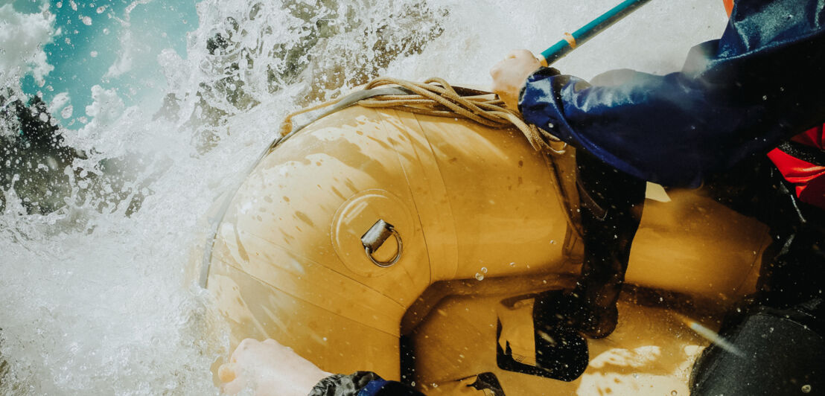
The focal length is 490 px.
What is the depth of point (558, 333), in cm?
109.0
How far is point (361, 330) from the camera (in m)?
0.944
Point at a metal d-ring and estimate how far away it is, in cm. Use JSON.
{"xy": [379, 240], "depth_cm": 90.9}
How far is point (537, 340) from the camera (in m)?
1.085
